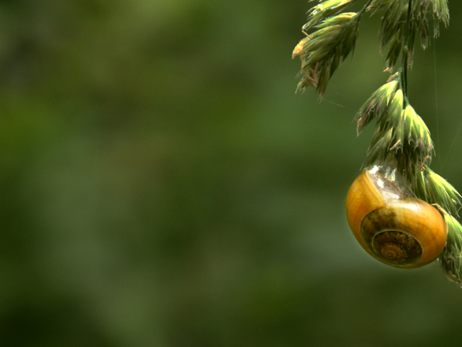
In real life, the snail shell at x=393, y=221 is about 19 millimeters long.
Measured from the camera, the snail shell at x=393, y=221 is 154 millimeters away.
